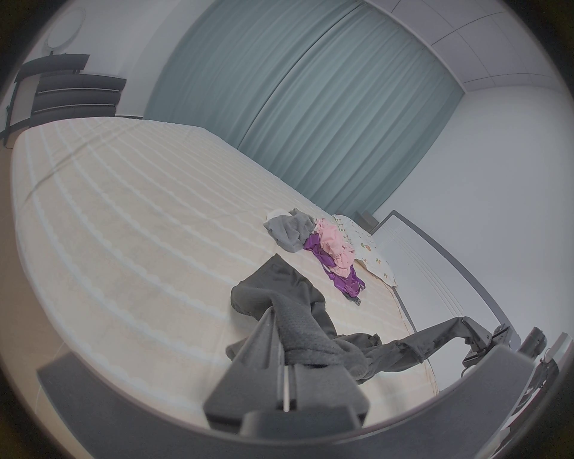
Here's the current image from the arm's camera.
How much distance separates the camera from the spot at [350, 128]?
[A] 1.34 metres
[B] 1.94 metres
[A]
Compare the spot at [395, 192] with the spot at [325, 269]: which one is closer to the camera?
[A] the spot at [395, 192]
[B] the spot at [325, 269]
[B]
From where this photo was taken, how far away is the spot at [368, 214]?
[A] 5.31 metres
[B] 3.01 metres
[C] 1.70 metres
[C]
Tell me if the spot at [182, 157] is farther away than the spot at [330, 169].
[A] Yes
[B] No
[B]
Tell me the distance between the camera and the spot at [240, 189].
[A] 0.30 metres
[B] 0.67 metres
[B]
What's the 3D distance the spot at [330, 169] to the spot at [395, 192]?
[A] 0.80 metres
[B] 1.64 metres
[A]
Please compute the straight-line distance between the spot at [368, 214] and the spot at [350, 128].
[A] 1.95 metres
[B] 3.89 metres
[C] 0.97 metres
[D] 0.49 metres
[C]
